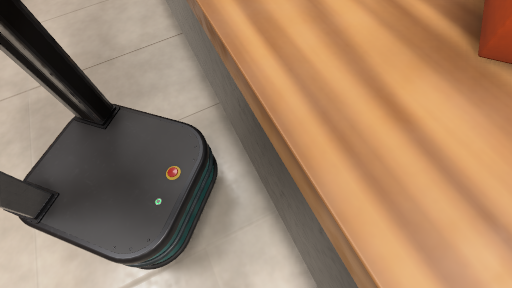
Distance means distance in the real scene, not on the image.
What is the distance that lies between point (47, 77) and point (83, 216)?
0.415 metres

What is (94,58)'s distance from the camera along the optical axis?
5.105 ft

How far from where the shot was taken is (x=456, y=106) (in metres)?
0.189

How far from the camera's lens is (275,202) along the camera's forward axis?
0.986 metres

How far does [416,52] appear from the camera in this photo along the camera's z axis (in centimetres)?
21.6

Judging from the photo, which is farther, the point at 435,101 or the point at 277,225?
the point at 277,225

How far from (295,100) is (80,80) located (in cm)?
86.4

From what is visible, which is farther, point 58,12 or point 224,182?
point 58,12

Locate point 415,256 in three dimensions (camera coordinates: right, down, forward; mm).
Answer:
(86, 61, 145)

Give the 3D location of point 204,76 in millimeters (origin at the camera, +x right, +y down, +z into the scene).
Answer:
(-272, -357, 1422)

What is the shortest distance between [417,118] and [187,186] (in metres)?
0.738

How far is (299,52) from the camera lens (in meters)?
0.226

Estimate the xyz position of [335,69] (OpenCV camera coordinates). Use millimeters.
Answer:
(63, -59, 214)

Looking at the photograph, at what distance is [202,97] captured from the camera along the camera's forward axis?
135.2 cm

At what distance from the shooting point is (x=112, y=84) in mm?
1444

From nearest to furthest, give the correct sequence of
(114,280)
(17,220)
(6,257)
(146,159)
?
(146,159), (114,280), (6,257), (17,220)

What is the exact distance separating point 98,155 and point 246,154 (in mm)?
559

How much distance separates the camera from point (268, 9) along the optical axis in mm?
257

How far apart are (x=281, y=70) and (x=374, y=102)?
0.075m

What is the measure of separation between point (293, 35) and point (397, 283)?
0.651ft

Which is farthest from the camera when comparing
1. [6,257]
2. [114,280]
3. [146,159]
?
[6,257]

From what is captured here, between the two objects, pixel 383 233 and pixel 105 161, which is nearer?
pixel 383 233

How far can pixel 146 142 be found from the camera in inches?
36.30
